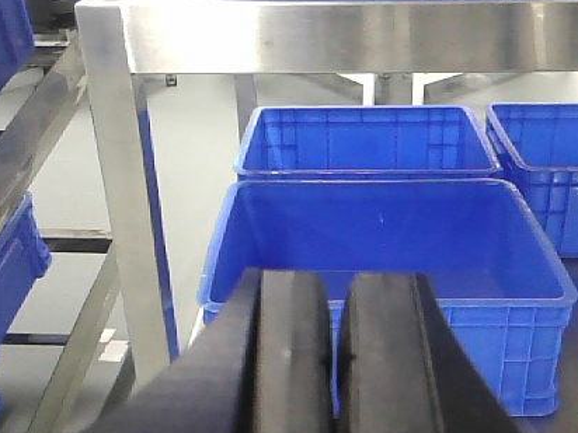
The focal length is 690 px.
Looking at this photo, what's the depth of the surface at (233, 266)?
Approximately 914 millimeters.
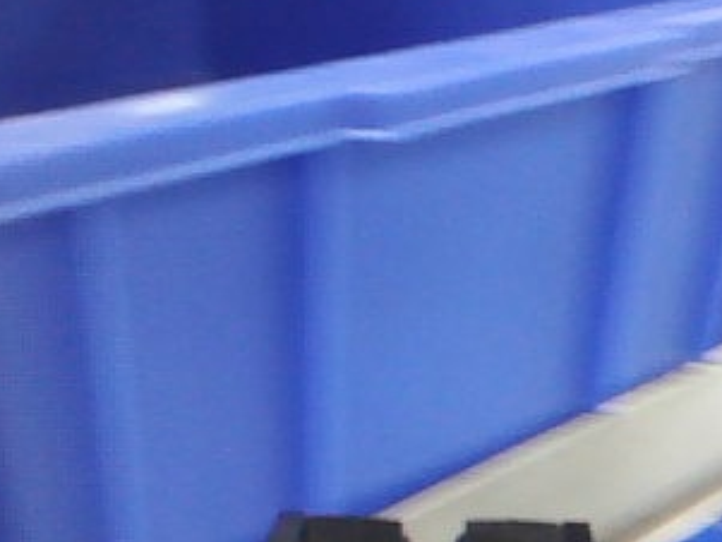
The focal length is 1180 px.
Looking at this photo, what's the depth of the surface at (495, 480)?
Approximately 423 millimeters.
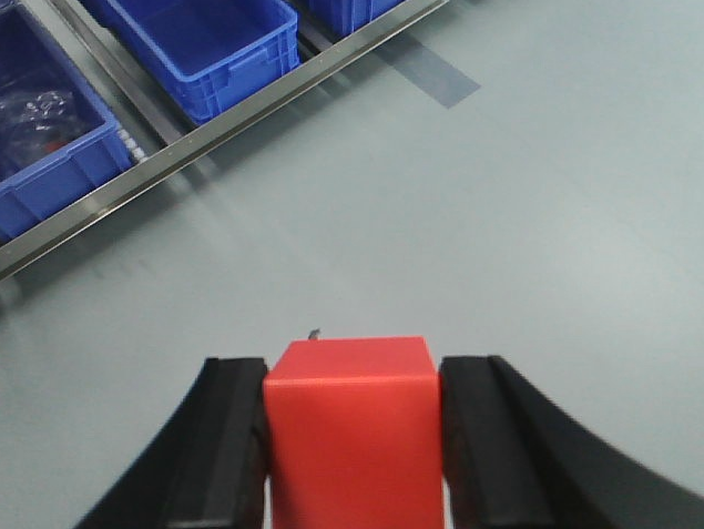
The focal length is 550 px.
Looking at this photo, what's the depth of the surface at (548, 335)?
Approximately 1193 millimeters.
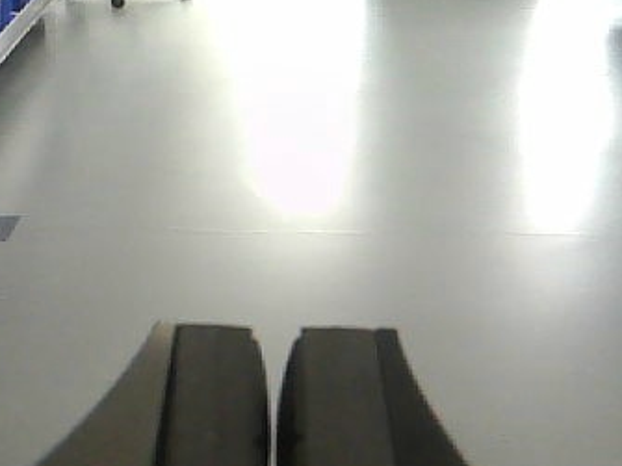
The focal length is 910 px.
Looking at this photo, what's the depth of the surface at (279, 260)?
Approximately 2014 millimeters.
